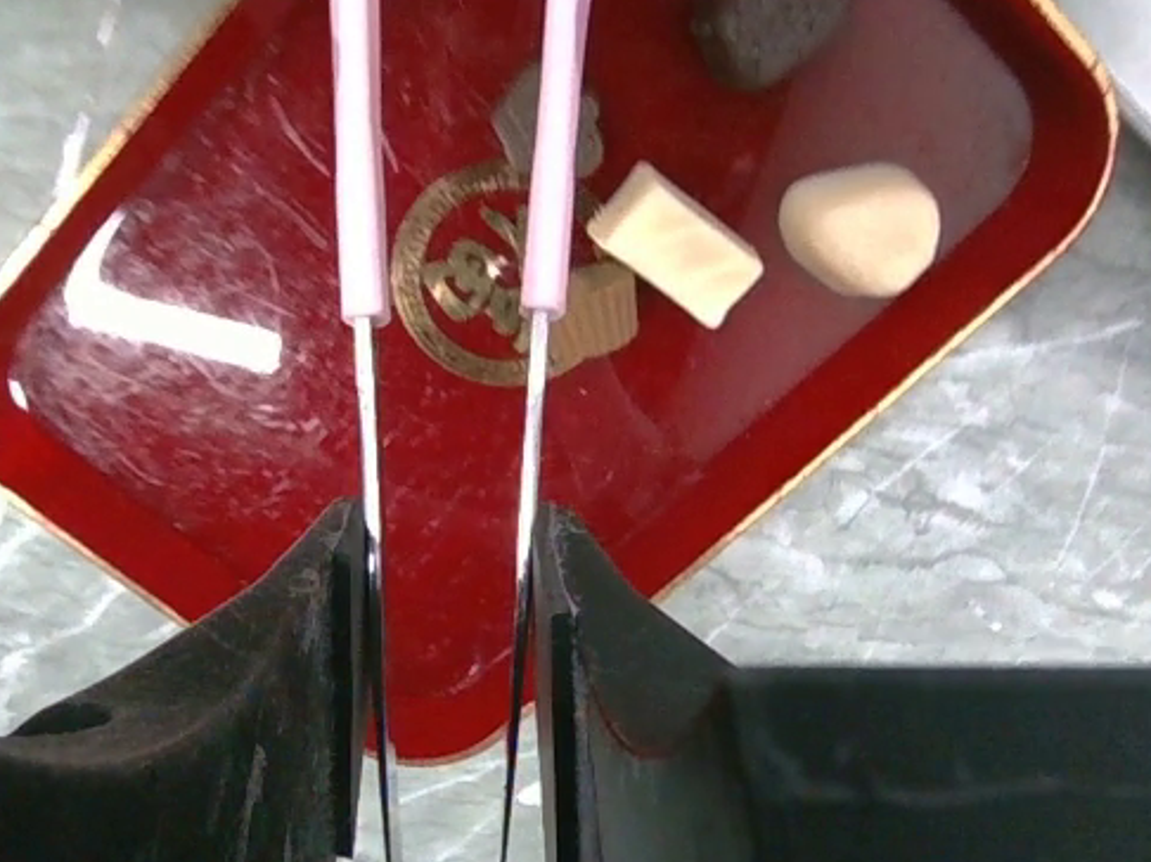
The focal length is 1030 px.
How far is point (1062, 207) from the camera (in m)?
0.229
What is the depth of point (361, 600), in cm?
13.1
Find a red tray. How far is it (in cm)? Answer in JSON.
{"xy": [176, 453], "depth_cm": 26.3}
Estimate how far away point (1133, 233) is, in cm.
24.7
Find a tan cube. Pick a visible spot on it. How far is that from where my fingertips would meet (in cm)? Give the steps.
Where the fingertips would meet: pixel (459, 525), depth ≈ 14.9 cm
Tan cube: pixel (652, 228), depth ≈ 22.8 cm
Forward = object depth - fingertip depth = 22.8 - 14.9 = 7.9 cm
Right of the fingertips ≈ 4.0 cm
Down from the fingertips ≈ -5.6 cm
Straight-line distance = √(forward² + right² + down²) = √(7.9² + 4.0² + (-5.6)²) = 10.5 cm
